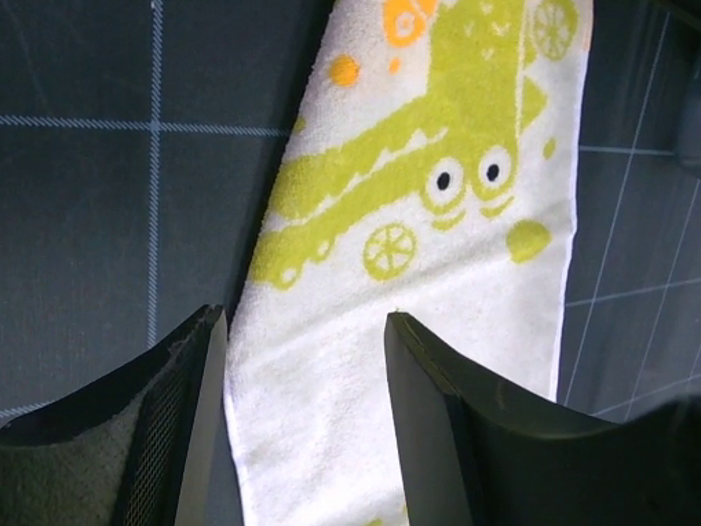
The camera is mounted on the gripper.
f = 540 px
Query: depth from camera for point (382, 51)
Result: 22.1cm
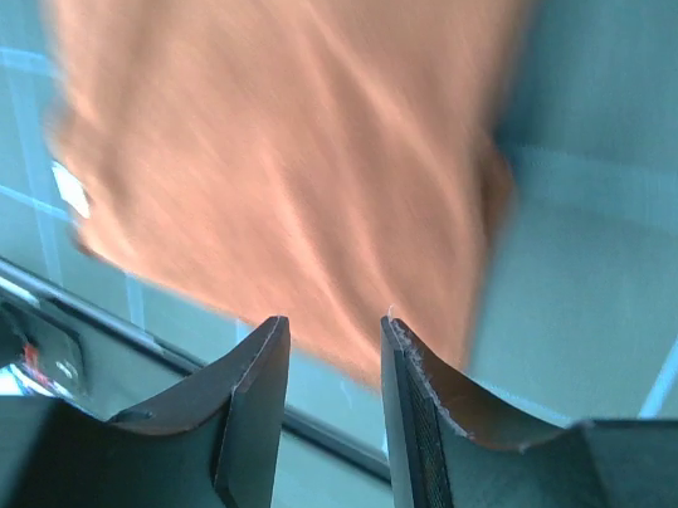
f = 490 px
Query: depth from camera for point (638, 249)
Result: 18.5cm
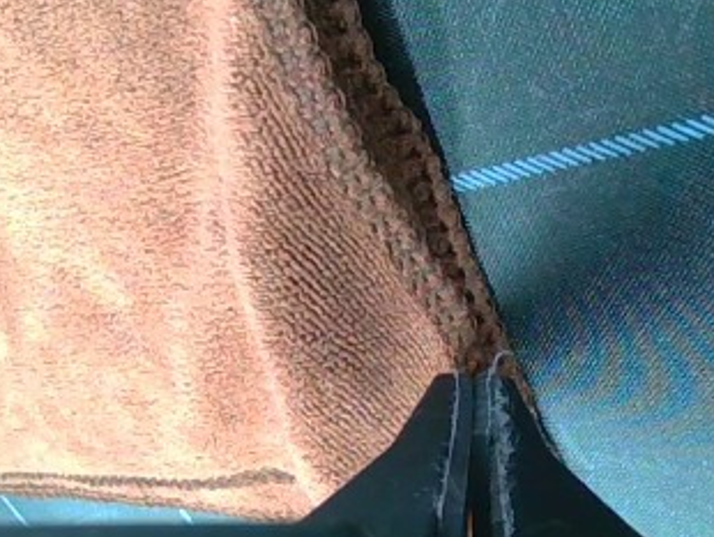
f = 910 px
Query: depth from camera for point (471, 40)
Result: 12.2cm
